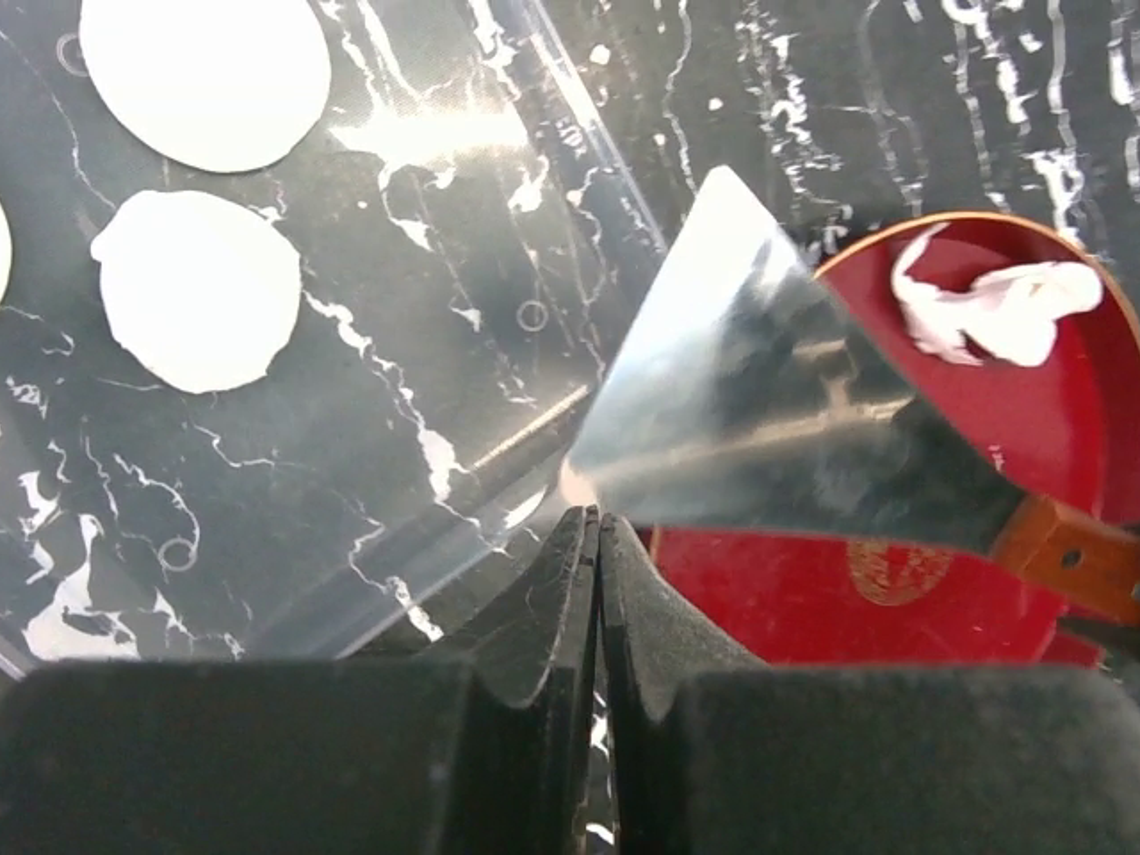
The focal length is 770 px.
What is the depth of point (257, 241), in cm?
24.0
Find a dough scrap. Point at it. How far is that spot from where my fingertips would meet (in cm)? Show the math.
Where the fingertips would meet: at (595, 526), depth ≈ 14.9 cm
Dough scrap: at (198, 262), depth ≈ 23.4 cm
Ahead = object depth − fingertip depth = 23.4 − 14.9 = 8.5 cm
Right of the fingertips ≈ -12.3 cm
Down from the fingertips ≈ -7.1 cm
Straight-line distance = √(ahead² + right² + down²) = √(8.5² + (-12.3)² + (-7.1)²) = 16.6 cm
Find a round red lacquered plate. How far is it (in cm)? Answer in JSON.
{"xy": [818, 601], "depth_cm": 35.8}
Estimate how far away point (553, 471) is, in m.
0.295
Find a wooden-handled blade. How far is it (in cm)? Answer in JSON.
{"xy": [1069, 553], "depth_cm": 20.7}
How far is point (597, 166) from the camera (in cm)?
27.8
